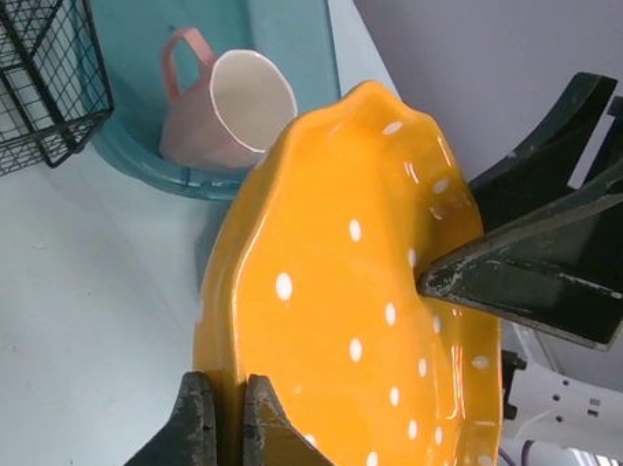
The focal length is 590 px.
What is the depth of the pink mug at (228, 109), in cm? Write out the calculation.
Physical span ≈ 9.1 cm
Endpoints: (227, 169), (230, 49)
Apparent span = sqrt((230 - 227)^2 + (169 - 49)^2) = 120 px
Depth = focal length * physical span / apparent span = 590 * 9.1 / 120 = 44.7 cm
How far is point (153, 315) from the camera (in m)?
0.511
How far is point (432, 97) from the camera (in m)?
0.766
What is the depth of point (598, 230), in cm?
22.8
